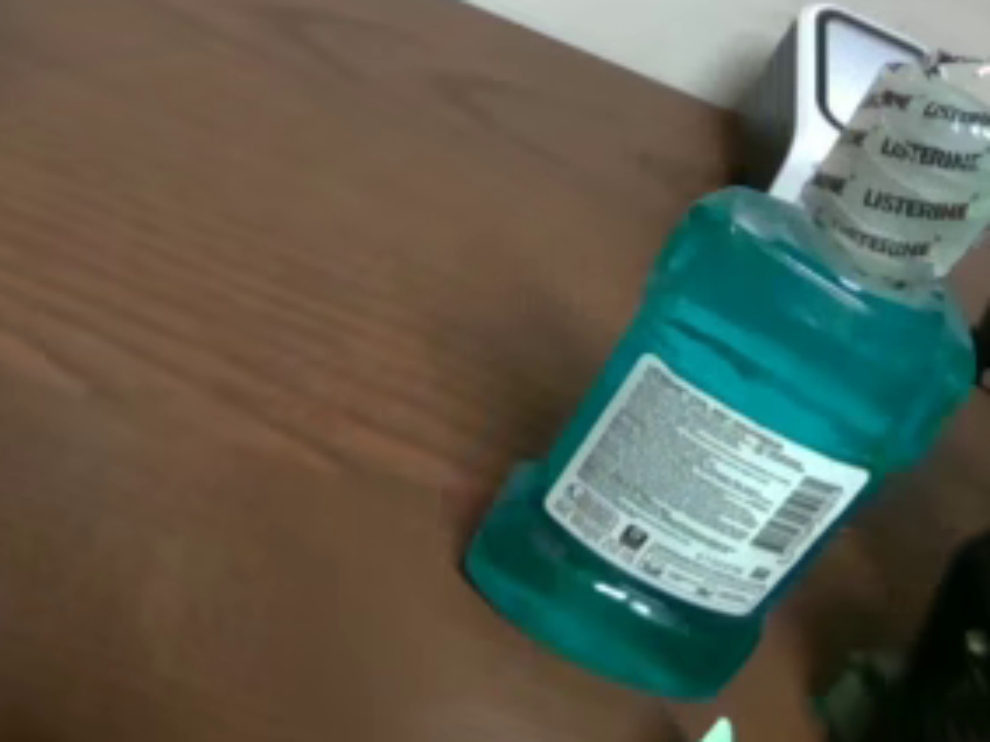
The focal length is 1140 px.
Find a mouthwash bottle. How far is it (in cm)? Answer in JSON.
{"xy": [785, 379], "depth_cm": 24.3}
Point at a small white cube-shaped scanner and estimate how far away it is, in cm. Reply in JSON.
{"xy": [837, 47], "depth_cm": 54.7}
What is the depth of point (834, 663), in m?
0.340
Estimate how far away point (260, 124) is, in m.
0.443
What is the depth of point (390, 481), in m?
0.326
